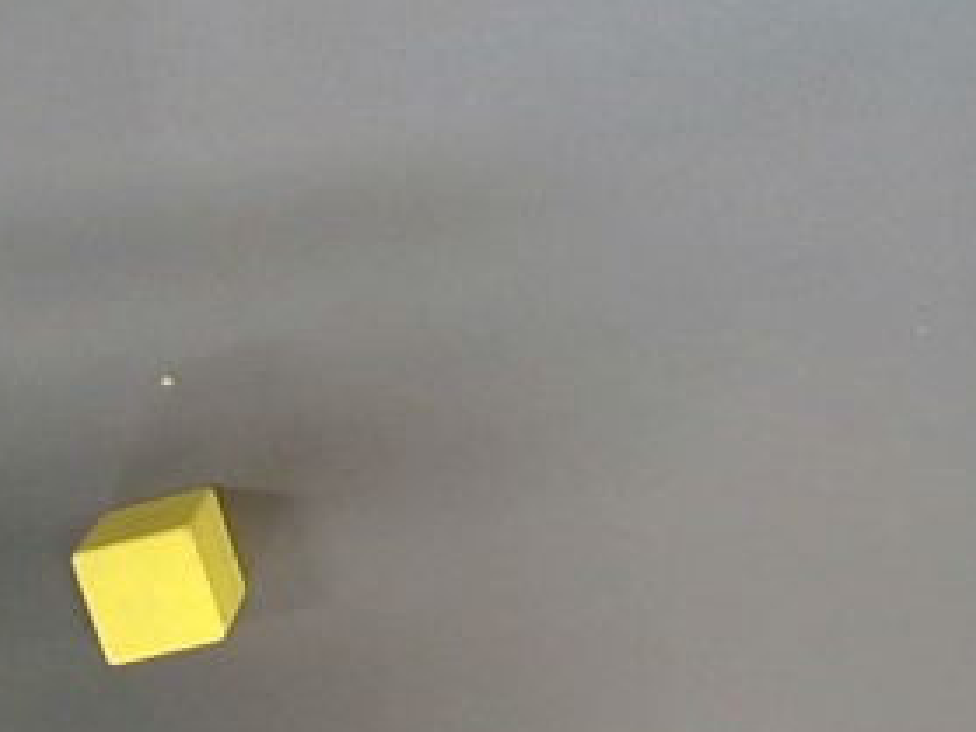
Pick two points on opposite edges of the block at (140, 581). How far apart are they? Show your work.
Physical span ≈ 6.5 cm
Endpoints: (81, 596), (241, 558)
Apparent span = √((241 − 81)² + (596 − 558)²) = 164 px
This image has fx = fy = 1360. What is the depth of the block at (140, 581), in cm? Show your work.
Distance = focal length × physical span ÷ apparent span = 1360 × 6.5 ÷ 164 = 53.9 cm
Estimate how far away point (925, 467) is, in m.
0.564
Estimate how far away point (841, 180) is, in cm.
53.9
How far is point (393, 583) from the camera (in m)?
0.574
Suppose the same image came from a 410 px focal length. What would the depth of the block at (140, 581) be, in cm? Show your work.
Distance = focal length × physical span ÷ apparent span = 410 × 6.5 ÷ 164 = 16.2 cm
